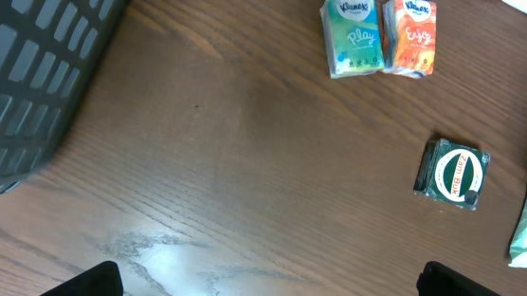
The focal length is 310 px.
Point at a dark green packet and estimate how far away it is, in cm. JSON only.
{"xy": [449, 181], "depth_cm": 32.4}
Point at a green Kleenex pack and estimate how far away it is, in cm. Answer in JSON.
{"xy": [351, 19], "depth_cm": 29.9}
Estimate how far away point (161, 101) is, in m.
0.311
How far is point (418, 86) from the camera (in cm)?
34.2
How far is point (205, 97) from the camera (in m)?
0.316
